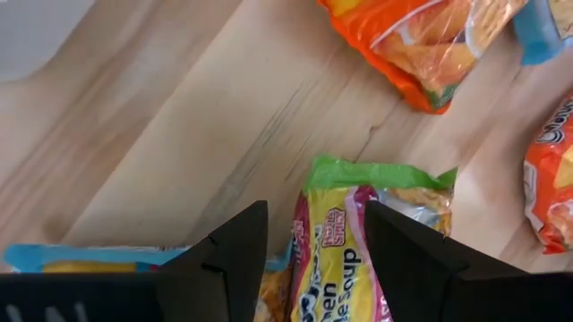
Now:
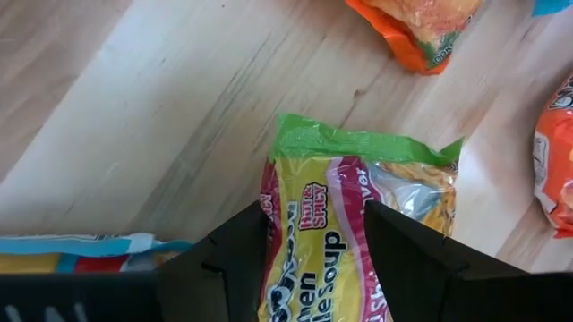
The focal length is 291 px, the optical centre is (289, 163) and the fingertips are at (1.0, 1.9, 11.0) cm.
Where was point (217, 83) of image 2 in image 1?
[258, 123]
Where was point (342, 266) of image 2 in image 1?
[358, 277]
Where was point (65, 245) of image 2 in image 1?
[138, 255]
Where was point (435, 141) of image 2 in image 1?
[437, 168]
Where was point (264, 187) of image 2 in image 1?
[297, 214]
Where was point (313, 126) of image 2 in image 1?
[336, 162]
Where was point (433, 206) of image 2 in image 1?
[433, 224]
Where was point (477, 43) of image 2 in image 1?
[474, 85]
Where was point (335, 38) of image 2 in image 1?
[355, 84]
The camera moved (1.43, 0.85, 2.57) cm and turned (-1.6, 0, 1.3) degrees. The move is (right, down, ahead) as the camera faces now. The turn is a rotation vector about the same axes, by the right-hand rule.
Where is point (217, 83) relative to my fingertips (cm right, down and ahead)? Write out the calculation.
In image 1: (258, 123)
Lens distortion: small
Without the rotation = (258, 123) rotated by (1.6, 0, -1.3) degrees = (257, 115)
Disparity in x = 257 − 217 = 40 px
Pixels from centre = 257 − 289 = -32 px
Depth = (focal length × move right − pixels from centre × move ahead) ÷ disparity = (291 × 1.43 − (-32) × 2.57) ÷ 40 = (416.13 − (-82.24)) ÷ 40 = 498.37 ÷ 40 = 12.5 cm
Right of the camera = (x − centre x) × depth ÷ focal length = (217 − 289) × 12.5 ÷ 291 = -3.1 cm
Down from the camera = (y − centre y) × depth ÷ focal length = (83 − 163) × 12.5 ÷ 291 = -3.4 cm
Offset = (right, down, depth) − fingertips = (-3.1, -3.4, 12.5) − (1.0, 1.9, 11.0) = (-4.1, -5.3, 1.5) cm
Is that point where the fingertips would close? no
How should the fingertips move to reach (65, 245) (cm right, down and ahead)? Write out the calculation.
In image 1: (138, 255)
Lens distortion: small
Without the rotation = (138, 255) rotated by (1.6, 0, -1.3) degrees = (141, 249)
Disparity in x = 141 − 65 = 76 px
Pixels from centre = 141 − 289 = -148 px
Depth = (focal length × move right − pixels from centre × move ahead) ÷ disparity = (291 × 1.43 − (-148) × 2.57) ÷ 76 = (416.13 − (-380.36)) ÷ 76 = 796.49 ÷ 76 = 10.5 cm
Right of the camera = (x − centre x) × depth ÷ focal length = (65 − 289) × 10.5 ÷ 291 = -8.1 cm
Down from the camera = (y − centre y) × depth ÷ focal length = (245 − 163) × 10.5 ÷ 291 = 3.0 cm
Offset = (right, down, depth) − fingertips = (-8.1, 3.0, 10.5) − (1.0, 1.9, 11.0) = (-9.1, 1.1, -0.5) cm
Is that point where the fingertips would close? no
